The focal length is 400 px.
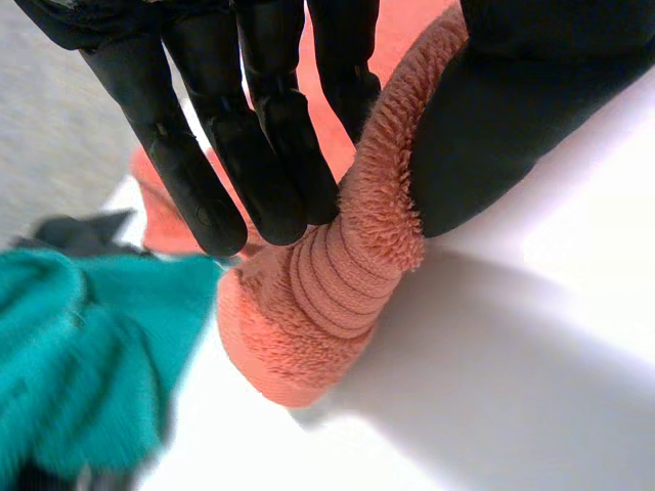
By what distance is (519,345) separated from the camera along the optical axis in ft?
0.478

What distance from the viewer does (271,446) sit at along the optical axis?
0.174 metres

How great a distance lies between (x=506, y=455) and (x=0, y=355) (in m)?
0.256

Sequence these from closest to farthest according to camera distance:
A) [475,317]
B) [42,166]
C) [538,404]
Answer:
1. [538,404]
2. [475,317]
3. [42,166]

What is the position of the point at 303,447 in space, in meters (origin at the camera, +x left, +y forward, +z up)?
(0.010, 0.165, -0.082)

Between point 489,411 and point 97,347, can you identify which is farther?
point 97,347

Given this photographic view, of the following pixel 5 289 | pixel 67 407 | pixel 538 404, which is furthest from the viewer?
pixel 5 289

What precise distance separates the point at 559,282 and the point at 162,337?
20.9 cm

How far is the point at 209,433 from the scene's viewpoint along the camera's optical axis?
0.199 metres

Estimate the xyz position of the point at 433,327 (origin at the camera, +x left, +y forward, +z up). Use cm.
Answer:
(-4.2, 16.2, -3.2)

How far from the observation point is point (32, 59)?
0.522 m

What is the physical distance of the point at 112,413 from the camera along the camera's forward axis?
202 mm

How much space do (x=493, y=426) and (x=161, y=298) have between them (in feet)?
0.699

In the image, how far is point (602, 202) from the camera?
0.162 m

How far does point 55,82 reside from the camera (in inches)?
21.34

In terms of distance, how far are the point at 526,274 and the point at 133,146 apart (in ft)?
2.029

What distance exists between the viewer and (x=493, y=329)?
153 millimetres

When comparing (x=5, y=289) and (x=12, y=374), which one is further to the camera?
(x=5, y=289)

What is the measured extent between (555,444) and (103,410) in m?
0.202

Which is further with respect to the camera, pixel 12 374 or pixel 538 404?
pixel 12 374

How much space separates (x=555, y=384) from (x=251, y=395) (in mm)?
133

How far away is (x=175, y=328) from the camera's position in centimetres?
24.3

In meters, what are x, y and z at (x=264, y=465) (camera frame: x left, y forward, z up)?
(0.027, 0.171, -0.093)
